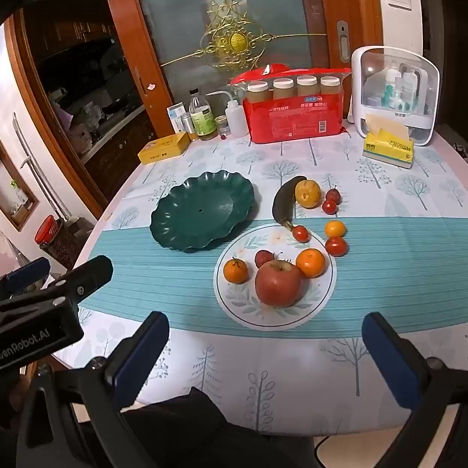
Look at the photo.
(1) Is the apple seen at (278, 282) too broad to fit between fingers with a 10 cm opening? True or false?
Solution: false
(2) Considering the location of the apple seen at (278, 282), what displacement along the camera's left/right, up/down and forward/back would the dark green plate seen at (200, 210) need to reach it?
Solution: right 16.1 cm / down 12.7 cm / back 18.8 cm
